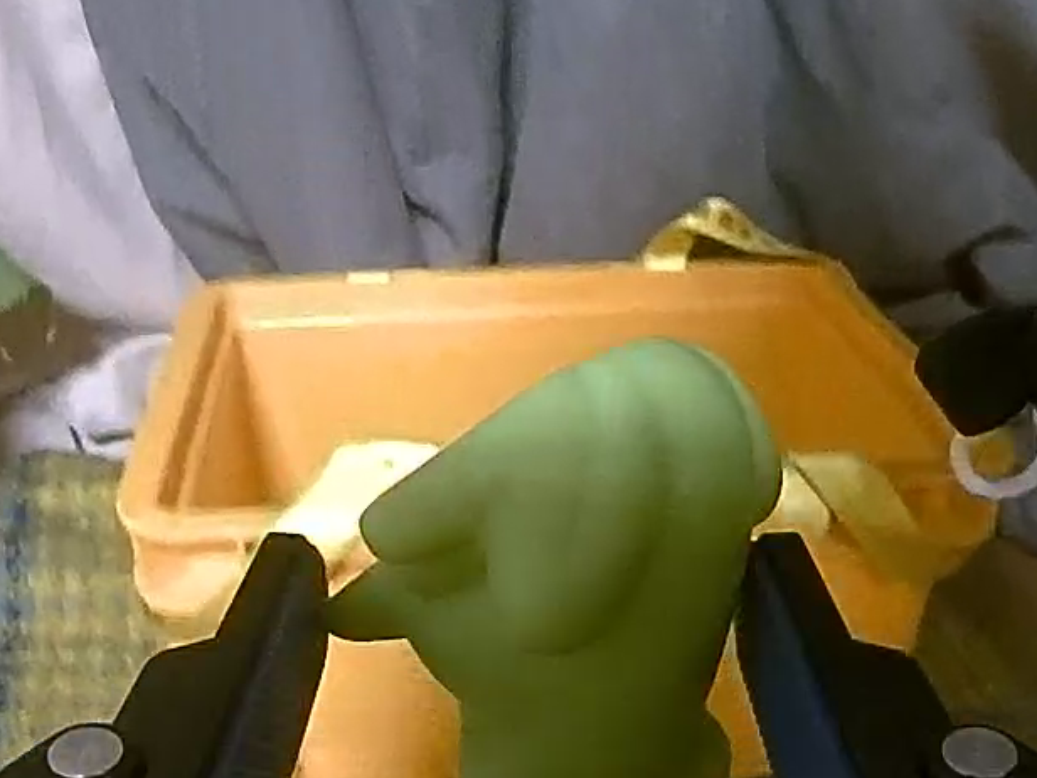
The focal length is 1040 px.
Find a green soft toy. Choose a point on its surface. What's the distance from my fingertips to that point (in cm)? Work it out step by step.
Where the fingertips would meet: pixel (528, 561), depth ≈ 13.1 cm
Green soft toy: pixel (556, 564), depth ≈ 10.4 cm
Forward = object depth - fingertip depth = 10.4 - 13.1 = -2.7 cm
Right of the fingertips ≈ 0.3 cm
Down from the fingertips ≈ -0.7 cm
Straight-line distance = sqrt(forward^2 + right^2 + down^2) = sqrt((-2.7)^2 + 0.3^2 + (-0.7)^2) = 2.8 cm
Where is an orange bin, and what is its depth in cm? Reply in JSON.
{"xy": [275, 374], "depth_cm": 44.5}
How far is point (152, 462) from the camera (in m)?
0.307
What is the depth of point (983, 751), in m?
0.072
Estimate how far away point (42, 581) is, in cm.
43.2
